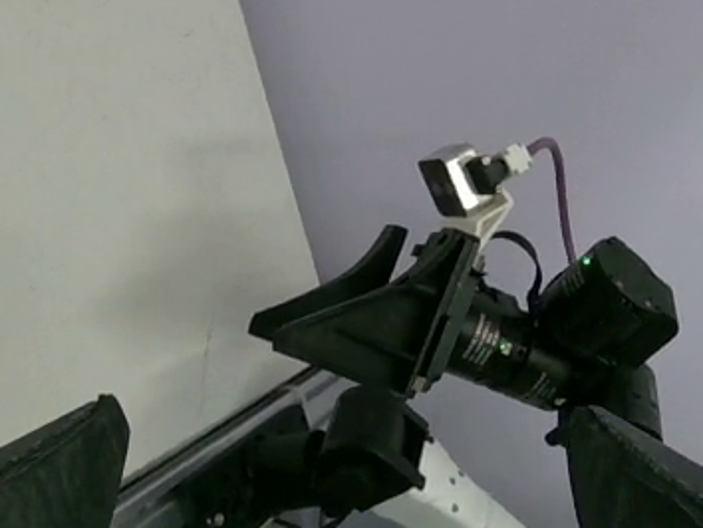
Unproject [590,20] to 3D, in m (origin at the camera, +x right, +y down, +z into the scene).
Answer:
(0.234, -0.236, 0.768)

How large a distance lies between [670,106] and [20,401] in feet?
2.060

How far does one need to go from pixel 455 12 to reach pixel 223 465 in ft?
1.676

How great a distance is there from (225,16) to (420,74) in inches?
8.20

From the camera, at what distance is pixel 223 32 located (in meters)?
0.800

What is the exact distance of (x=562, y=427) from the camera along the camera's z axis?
505 millimetres

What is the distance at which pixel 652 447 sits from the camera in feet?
0.370

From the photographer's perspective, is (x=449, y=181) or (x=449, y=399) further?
(x=449, y=399)

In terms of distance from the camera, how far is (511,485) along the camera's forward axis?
0.867 m

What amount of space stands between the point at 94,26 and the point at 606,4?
1.548 ft

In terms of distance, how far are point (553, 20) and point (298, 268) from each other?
357 mm

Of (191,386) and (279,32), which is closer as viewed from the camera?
(191,386)

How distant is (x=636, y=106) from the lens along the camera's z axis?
76.3 cm

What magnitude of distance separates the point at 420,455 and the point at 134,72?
381 millimetres

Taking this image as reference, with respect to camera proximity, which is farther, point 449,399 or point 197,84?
point 449,399

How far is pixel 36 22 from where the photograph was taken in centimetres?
55.6

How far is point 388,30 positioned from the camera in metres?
0.845

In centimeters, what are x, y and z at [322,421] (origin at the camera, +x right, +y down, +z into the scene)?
(-2.9, 16.2, 78.8)

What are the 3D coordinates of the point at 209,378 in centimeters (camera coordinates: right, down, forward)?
(-11.5, 9.3, 63.2)

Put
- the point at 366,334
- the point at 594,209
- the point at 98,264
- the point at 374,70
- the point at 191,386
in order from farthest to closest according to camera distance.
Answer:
1. the point at 374,70
2. the point at 594,209
3. the point at 191,386
4. the point at 98,264
5. the point at 366,334

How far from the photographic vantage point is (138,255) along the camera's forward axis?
0.591m

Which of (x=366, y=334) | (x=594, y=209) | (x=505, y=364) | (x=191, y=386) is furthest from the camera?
(x=594, y=209)

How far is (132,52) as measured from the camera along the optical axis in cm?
64.9
